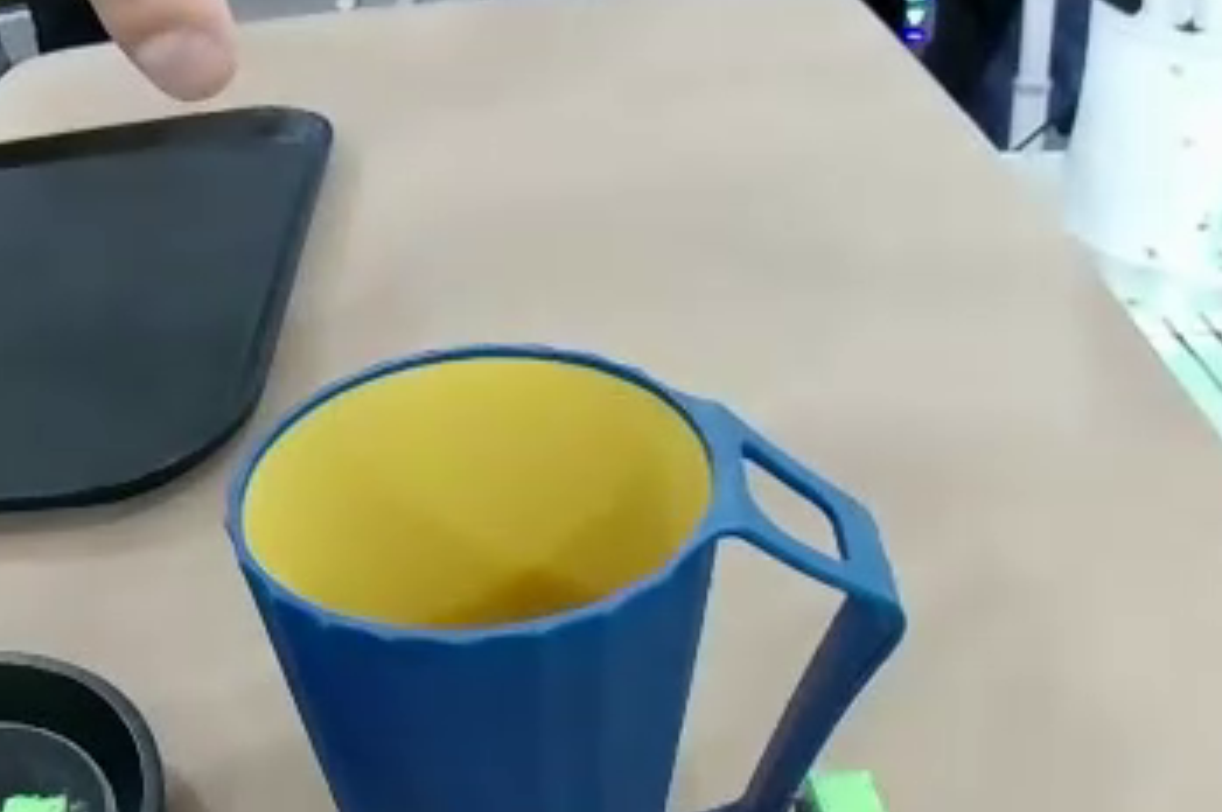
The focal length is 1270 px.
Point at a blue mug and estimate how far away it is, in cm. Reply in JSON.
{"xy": [477, 537], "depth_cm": 24.8}
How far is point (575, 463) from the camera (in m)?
0.235
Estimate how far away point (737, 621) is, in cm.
33.4
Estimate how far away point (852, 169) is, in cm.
56.2
